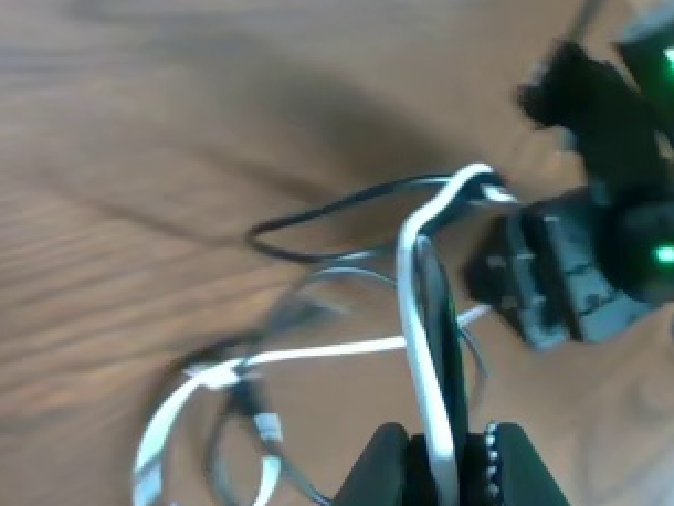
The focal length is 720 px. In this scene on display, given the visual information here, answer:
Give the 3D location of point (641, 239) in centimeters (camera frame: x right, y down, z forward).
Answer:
(12.8, -0.5, 28.8)

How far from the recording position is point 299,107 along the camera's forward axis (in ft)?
1.794

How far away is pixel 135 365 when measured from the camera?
404 millimetres

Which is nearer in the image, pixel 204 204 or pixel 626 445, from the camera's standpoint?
pixel 204 204

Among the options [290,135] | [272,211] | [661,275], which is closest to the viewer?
[661,275]

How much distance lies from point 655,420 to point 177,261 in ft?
1.225

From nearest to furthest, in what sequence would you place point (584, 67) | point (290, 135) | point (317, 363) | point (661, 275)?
point (661, 275) → point (584, 67) → point (317, 363) → point (290, 135)

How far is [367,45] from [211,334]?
1.020ft

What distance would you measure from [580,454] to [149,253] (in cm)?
31.5

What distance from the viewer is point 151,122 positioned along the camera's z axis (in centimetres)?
48.5

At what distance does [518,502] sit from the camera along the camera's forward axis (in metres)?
0.072

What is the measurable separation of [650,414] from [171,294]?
368mm

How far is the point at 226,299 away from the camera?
1.454ft

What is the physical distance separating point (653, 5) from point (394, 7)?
16.95 inches

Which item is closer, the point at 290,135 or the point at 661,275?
the point at 661,275

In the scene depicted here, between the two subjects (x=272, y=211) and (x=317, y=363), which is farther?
(x=272, y=211)

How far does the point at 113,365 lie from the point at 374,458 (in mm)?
339

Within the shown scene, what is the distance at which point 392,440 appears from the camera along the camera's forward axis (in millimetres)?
88

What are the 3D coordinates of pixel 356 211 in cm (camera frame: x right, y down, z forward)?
(1.6, -3.0, 51.8)

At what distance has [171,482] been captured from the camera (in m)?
0.381

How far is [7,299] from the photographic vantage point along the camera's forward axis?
15.56 inches

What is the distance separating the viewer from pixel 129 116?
481mm

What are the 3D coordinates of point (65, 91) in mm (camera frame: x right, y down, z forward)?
(-166, -101, 471)
